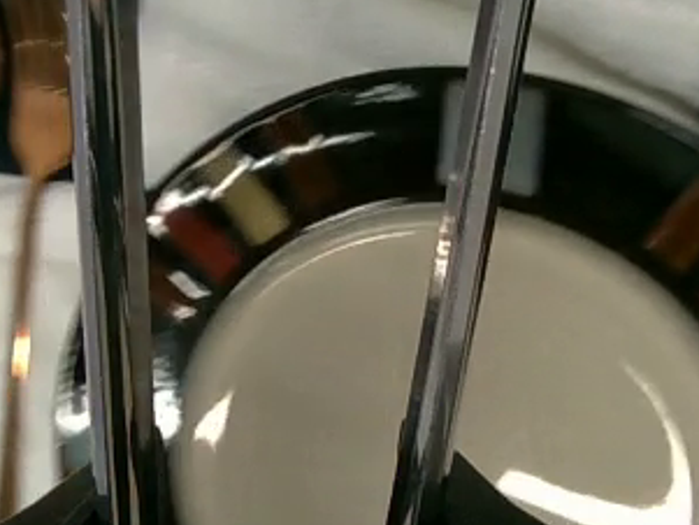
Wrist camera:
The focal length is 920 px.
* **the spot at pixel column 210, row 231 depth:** 24 cm
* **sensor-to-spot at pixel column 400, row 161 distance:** 23 cm
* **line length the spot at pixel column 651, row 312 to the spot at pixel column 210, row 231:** 11 cm
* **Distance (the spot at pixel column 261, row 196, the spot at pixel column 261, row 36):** 4 cm
